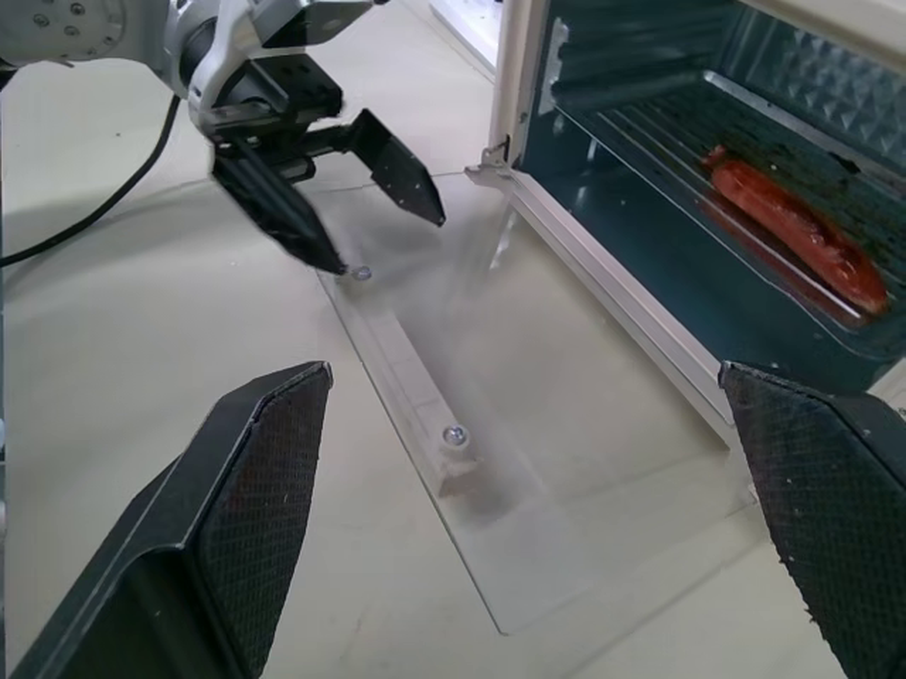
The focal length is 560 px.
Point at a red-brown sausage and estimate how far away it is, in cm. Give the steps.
Position in the image: (810, 234)
Edges: (786, 244), (814, 211)
Span in pixels = √((814 - 786)² + (244 - 211)²) = 43 px
Real span ≈ 2.2 cm
Distance from the camera = focal length × real span / span in pixels = 560 × 2.2 / 43 = 28.7 cm
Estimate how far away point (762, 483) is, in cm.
8.9
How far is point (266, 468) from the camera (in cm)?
7.3
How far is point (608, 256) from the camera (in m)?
0.31
